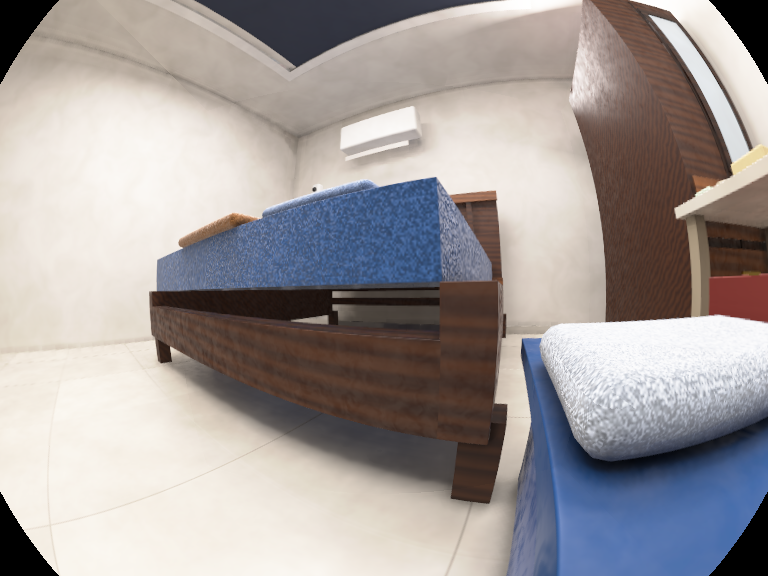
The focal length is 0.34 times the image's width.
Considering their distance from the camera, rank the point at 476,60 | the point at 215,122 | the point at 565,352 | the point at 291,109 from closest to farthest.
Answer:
1. the point at 565,352
2. the point at 476,60
3. the point at 215,122
4. the point at 291,109

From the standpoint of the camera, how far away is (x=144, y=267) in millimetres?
1784

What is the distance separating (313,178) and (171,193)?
6.689 ft

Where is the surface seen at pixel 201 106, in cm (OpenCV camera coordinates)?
(-221.6, -220.4, 208.4)

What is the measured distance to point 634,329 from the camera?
0.19 meters

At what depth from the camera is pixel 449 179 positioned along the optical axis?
265.5 cm

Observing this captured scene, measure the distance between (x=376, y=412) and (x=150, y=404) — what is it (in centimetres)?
101.8

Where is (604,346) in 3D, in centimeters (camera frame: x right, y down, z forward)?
(17.6, 4.7, 15.3)

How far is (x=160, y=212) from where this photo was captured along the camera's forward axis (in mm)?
1904

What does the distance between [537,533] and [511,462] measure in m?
0.61

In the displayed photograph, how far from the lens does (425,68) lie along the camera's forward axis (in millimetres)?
2249

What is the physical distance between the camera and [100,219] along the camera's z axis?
4.270ft

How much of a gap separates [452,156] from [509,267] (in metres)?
1.38

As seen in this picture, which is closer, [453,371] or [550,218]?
[453,371]

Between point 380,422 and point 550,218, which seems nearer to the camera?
point 380,422

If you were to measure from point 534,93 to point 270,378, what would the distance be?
3.61m

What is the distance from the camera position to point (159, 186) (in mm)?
1848

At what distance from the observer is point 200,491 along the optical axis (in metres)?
0.37

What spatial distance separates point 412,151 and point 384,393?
3.01 m

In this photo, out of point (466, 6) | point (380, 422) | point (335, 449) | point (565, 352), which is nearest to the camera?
point (565, 352)

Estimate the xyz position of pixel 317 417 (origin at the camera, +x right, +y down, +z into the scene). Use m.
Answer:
(-0.245, 0.477, 0.864)

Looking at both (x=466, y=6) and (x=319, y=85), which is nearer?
(x=466, y=6)

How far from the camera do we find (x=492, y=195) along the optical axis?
7.022ft
